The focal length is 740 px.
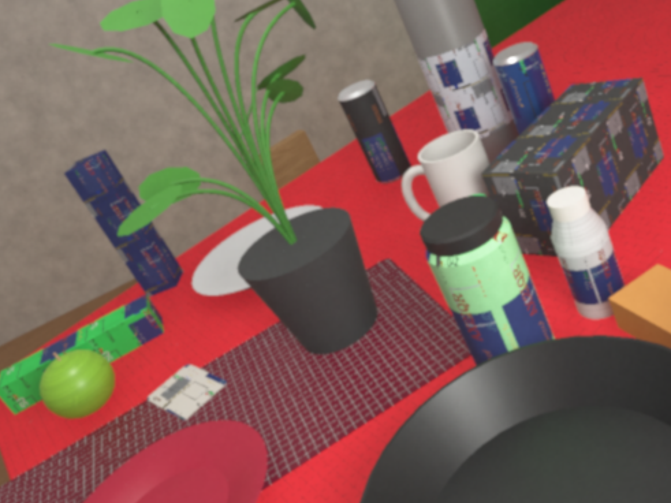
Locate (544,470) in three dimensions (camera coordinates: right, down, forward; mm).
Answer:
(136, 143, 479)

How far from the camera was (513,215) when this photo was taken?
0.686m

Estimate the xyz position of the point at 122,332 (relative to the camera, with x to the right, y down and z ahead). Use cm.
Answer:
(-24.4, 9.3, 90.6)

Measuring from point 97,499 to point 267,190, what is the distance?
29.5 cm

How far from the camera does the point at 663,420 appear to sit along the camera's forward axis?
0.464 m

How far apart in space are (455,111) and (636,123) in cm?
24.3

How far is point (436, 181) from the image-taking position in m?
0.731

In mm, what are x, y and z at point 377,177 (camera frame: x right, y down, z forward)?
(58, -101, 1006)

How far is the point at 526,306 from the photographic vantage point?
1.733 ft

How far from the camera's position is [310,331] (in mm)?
701

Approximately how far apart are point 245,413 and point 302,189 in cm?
49.6

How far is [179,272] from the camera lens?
1044mm

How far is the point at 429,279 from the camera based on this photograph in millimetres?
750

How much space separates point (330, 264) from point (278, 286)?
4.9 cm

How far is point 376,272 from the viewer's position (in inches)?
31.90

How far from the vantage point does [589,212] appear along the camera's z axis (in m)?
0.550
